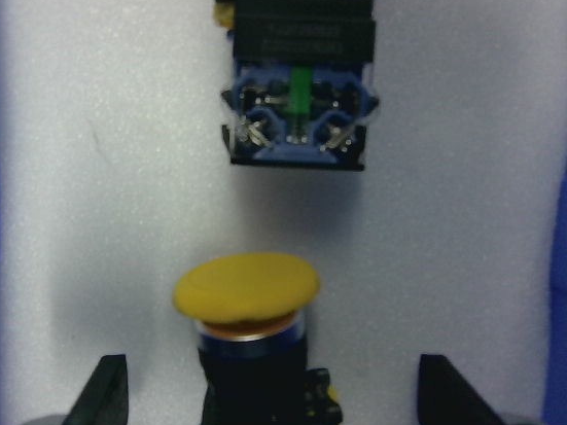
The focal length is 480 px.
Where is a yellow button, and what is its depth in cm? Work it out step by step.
Pixel: (263, 284)
Opposite edges: (173, 293), (318, 281)
Apparent size = √((318 − 173)² + (293 − 281)²) = 145 px
Physical size ≈ 4.6 cm
Distance = focal length × physical size / apparent size = 480 × 4.6 / 145 = 15.2 cm
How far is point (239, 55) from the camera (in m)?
0.119
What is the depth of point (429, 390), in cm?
13.8
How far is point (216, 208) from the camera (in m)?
0.168
